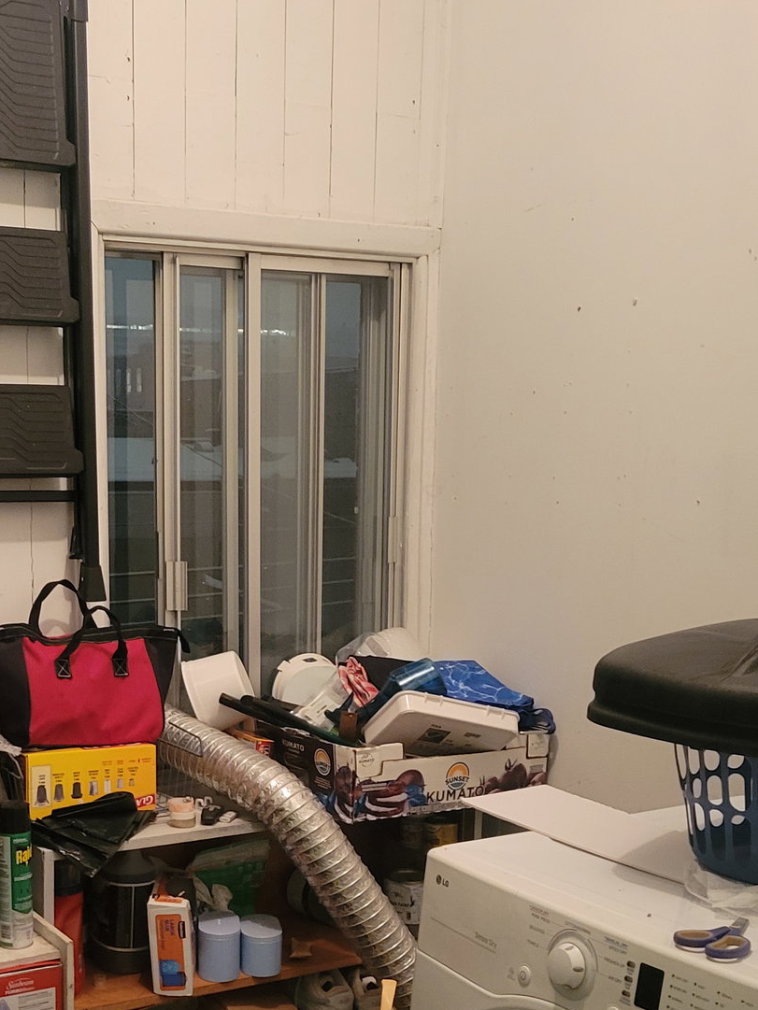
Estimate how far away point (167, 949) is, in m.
2.699
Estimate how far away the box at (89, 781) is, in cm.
282.6
